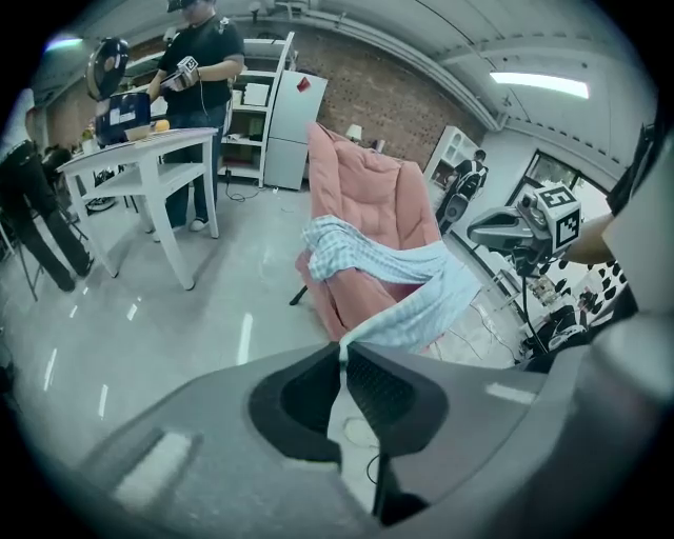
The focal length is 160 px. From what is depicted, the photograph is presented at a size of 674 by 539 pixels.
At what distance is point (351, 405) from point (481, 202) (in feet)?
12.702

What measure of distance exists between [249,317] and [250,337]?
11.3cm

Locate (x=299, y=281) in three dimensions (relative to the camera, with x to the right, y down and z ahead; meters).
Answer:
(-0.272, 0.114, 1.044)

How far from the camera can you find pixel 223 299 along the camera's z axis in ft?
2.541

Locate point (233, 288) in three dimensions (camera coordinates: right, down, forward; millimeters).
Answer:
(-639, 147, 842)

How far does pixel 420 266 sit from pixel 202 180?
4.881 feet

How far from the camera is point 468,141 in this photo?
2002 mm

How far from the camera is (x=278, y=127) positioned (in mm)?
1491

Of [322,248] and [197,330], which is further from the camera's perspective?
[197,330]

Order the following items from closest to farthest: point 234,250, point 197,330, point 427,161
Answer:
point 197,330 < point 234,250 < point 427,161

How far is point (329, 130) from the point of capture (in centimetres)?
203.7

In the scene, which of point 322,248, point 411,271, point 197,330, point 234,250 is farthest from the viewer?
point 234,250

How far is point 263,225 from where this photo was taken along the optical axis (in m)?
1.350

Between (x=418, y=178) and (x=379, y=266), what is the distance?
0.585 meters

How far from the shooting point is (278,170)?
1.868 m

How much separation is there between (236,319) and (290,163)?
6.460 feet

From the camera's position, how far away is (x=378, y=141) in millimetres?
2133

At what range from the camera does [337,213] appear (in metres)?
0.431

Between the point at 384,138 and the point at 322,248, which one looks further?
the point at 384,138

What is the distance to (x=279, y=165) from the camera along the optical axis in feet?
6.015

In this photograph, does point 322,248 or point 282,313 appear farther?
point 282,313

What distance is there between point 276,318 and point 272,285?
0.226 m

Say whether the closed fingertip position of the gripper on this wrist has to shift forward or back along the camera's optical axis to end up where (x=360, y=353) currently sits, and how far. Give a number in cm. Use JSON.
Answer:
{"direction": "back", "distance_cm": 2.0}

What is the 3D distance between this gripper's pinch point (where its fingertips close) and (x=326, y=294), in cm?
39.0

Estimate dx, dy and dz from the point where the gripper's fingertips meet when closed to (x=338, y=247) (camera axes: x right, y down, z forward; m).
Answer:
(-0.012, -0.093, 0.262)

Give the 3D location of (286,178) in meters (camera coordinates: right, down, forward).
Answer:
(-0.732, -1.190, 1.976)

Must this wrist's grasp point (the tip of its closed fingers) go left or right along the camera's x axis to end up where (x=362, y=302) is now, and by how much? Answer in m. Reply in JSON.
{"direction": "right", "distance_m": 0.039}
